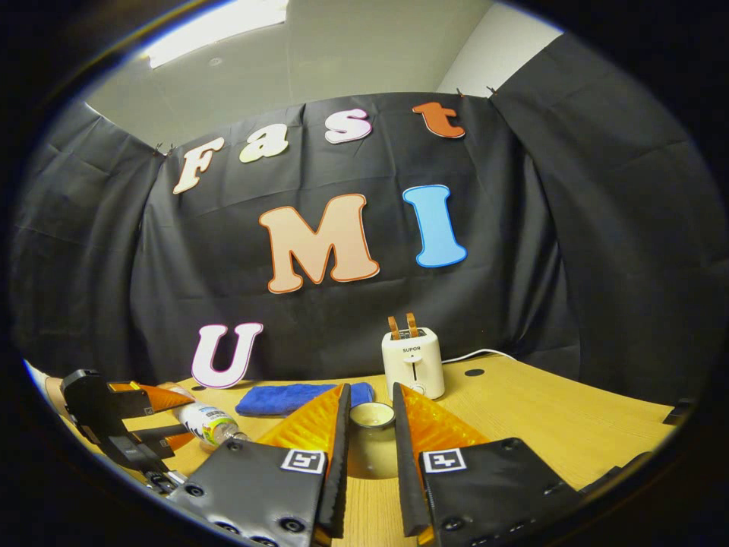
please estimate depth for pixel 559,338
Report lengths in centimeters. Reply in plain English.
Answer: 59.3 centimeters.
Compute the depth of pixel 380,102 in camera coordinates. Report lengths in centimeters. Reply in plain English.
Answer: 95.0 centimeters.
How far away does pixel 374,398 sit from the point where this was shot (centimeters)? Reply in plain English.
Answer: It's roughly 52.5 centimeters from the lens.
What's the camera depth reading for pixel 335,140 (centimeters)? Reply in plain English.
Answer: Close to 89.6 centimeters.
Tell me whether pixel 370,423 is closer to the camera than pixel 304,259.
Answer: yes
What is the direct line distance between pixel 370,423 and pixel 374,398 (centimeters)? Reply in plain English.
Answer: Looks like 48.9 centimeters.
